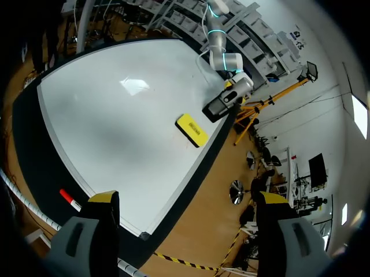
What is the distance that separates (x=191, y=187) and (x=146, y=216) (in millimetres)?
152

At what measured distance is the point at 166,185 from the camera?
0.957 feet

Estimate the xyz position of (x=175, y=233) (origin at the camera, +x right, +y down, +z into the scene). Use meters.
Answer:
(-0.123, 0.904, 0.930)

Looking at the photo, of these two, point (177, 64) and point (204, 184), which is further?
point (204, 184)

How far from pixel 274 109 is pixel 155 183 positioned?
2719 mm

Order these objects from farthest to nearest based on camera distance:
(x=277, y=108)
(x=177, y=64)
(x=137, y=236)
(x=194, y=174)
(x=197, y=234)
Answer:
(x=277, y=108) → (x=197, y=234) → (x=177, y=64) → (x=194, y=174) → (x=137, y=236)

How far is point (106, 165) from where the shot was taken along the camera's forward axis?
22.5 centimetres

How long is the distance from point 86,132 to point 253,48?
2.018 metres

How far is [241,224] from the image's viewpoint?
1.416 metres

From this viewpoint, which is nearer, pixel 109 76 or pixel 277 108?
pixel 109 76

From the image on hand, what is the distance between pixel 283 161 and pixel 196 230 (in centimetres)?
213.3

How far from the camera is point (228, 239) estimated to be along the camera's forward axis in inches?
47.87

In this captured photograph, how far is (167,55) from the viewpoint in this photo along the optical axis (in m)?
0.484

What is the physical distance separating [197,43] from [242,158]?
2180mm

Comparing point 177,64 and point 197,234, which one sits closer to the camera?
point 177,64

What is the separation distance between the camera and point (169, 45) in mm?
534

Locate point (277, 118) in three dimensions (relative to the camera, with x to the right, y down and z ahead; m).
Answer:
(1.946, -0.495, 2.113)

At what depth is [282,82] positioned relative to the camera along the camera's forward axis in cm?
155.4

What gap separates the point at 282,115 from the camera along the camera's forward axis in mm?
2010

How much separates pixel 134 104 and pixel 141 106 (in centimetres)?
2.3

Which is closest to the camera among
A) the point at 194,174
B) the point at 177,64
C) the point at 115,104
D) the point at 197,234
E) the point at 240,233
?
the point at 115,104

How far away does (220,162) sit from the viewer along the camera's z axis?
5.194 ft

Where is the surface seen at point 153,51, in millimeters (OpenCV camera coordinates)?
(-163, -426, 443)
